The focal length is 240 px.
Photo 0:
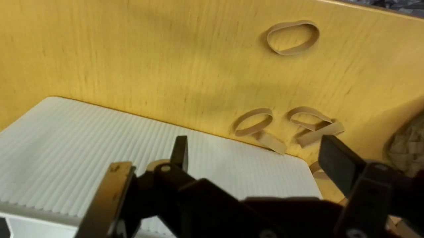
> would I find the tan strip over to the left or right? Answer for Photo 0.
Right
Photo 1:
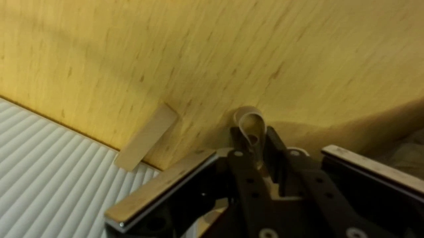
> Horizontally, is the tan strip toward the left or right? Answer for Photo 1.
Left
